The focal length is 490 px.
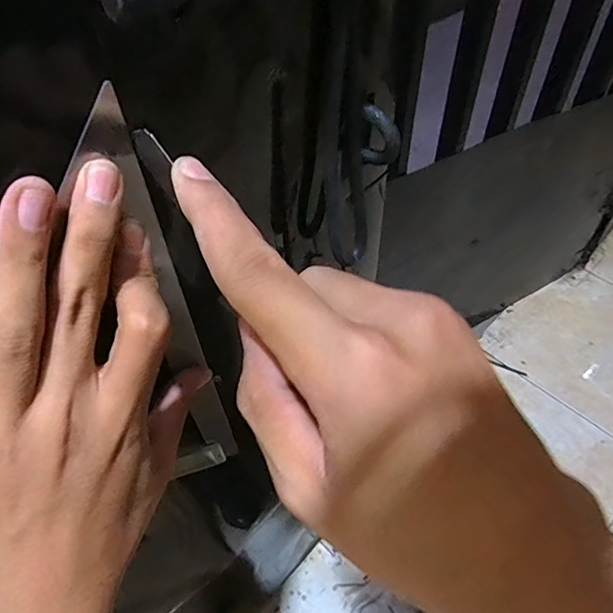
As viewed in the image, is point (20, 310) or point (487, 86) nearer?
point (20, 310)

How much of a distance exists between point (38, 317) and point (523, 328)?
1.169 m

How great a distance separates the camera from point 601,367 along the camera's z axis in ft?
3.633

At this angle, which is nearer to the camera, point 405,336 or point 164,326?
point 405,336

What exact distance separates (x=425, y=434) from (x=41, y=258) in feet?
0.464

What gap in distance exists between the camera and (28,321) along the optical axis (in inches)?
6.81

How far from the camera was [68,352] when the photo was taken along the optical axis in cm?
18.7

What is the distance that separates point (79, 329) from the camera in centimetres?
18.9

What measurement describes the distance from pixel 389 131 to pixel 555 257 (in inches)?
44.40

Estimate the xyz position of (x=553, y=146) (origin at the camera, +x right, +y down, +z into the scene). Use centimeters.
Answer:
(46.5, -30.1, 92.0)

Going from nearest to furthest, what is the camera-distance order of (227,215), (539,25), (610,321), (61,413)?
1. (227,215)
2. (61,413)
3. (539,25)
4. (610,321)

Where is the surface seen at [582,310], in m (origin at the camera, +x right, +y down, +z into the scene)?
(0.689, 0.010, 1.219)

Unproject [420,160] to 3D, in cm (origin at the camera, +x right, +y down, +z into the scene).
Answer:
(17.3, -22.1, 74.1)

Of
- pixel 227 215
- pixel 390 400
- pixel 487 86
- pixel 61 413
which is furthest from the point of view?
pixel 487 86

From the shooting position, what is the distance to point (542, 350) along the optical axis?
1.134m

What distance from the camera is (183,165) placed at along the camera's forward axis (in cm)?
16.9

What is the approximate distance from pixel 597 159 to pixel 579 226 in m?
0.222

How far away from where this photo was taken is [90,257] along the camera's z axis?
7.14 inches

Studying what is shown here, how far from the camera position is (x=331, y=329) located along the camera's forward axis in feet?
0.447

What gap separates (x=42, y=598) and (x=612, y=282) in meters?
1.406

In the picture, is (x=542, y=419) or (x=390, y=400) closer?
(x=390, y=400)

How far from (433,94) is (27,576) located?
0.682 metres

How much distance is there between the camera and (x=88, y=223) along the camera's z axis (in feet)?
0.578
